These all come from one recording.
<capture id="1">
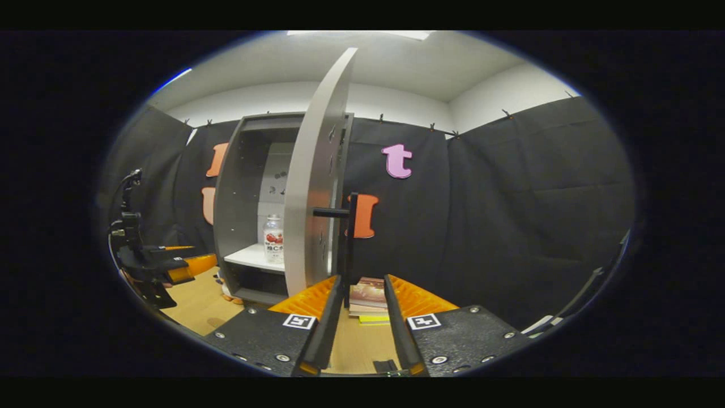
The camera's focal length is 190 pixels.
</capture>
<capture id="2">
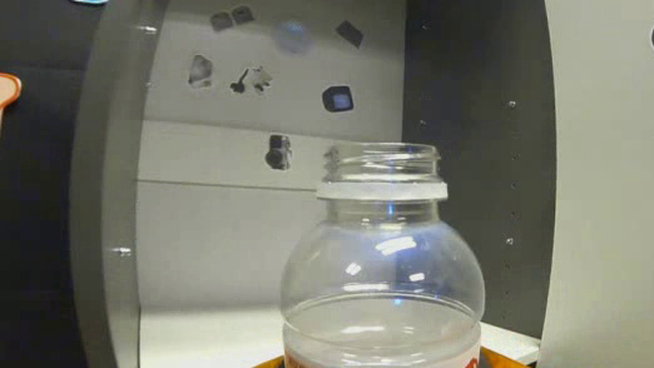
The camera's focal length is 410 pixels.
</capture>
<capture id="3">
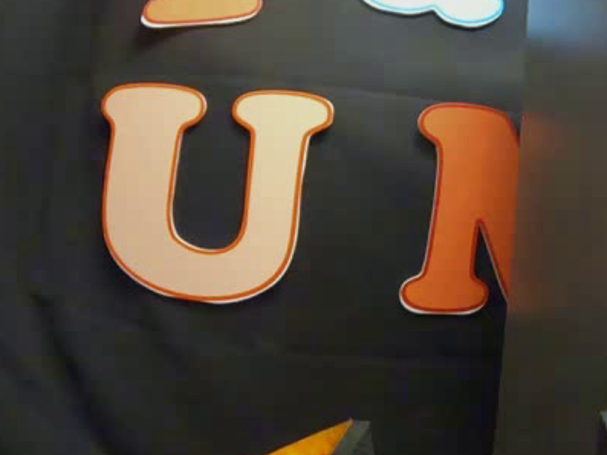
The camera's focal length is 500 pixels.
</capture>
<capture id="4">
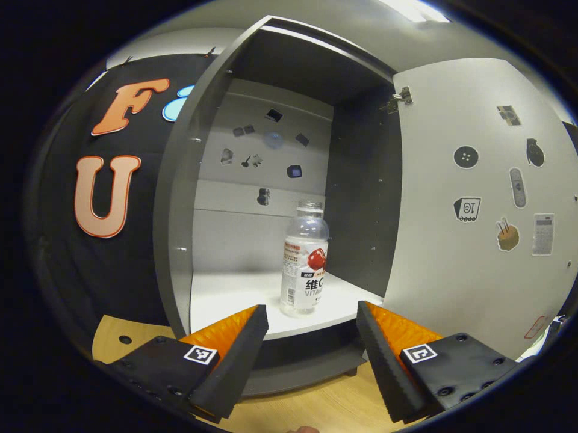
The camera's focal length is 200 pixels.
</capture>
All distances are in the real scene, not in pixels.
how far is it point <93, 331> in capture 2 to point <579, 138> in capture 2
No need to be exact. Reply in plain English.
Straight-line distance, point <93, 331> in capture 2 to point <579, 138> in capture 2: 36 cm.
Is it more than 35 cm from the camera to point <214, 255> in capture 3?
yes
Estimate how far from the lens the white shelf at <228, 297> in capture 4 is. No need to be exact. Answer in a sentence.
The estimated depth of the white shelf at <228, 297> in capture 4 from the camera is 30 cm.
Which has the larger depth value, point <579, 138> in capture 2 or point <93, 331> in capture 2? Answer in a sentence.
Of point <579, 138> in capture 2 and point <93, 331> in capture 2, the more distant from the viewpoint is point <579, 138> in capture 2.
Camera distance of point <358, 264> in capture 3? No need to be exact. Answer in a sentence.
The camera sees point <358, 264> in capture 3 at a depth of 58 cm.
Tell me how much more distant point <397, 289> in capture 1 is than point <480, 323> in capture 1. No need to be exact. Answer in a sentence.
With point <480, 323> in capture 1 set to zero depth, point <397, 289> in capture 1 sits at 6 cm.
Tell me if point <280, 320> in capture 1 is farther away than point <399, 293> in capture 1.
no
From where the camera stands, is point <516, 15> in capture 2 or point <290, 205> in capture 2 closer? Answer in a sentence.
Comparing point <516, 15> in capture 2 and point <290, 205> in capture 2, the smaller distance from the camera belongs to point <516, 15> in capture 2.
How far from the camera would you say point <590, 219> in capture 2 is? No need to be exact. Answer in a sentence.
Looking through the camera, point <590, 219> in capture 2 is about 27 cm away.
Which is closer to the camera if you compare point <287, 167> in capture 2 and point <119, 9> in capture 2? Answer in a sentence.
When point <287, 167> in capture 2 and point <119, 9> in capture 2 are compared by distance to the camera, the closer is point <119, 9> in capture 2.
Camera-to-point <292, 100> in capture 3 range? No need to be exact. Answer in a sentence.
Point <292, 100> in capture 3 lies at roughly 59 cm from the camera.
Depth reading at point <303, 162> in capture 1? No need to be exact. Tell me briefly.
Point <303, 162> in capture 1 is at a depth of 10 cm.
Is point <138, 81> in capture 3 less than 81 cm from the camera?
yes
